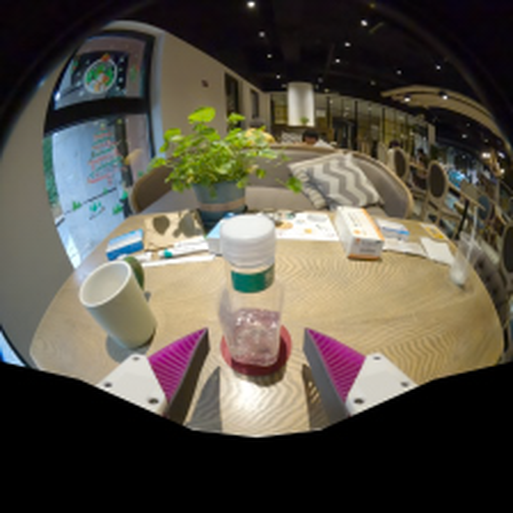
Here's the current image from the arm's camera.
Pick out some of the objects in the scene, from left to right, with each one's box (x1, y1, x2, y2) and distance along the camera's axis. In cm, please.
white mug: [80, 261, 156, 348], 19.1 cm
blue tissue pack: [105, 229, 144, 261], 40.6 cm
beige sofa: [131, 144, 412, 218], 120.6 cm
brown paper bag: [144, 211, 204, 252], 43.8 cm
potted green plant: [149, 108, 286, 224], 39.0 cm
blue tissue pack: [206, 213, 238, 254], 37.6 cm
red round coaster: [220, 325, 291, 376], 23.5 cm
clear plastic bottle: [220, 215, 284, 366], 14.7 cm
white paper sheet: [275, 213, 339, 240], 48.7 cm
white pendant lamp: [286, 82, 316, 126], 354.4 cm
gray chevron pillow: [289, 153, 385, 208], 109.0 cm
white orange box: [334, 206, 385, 259], 35.7 cm
white paper sheet: [382, 238, 428, 256], 39.8 cm

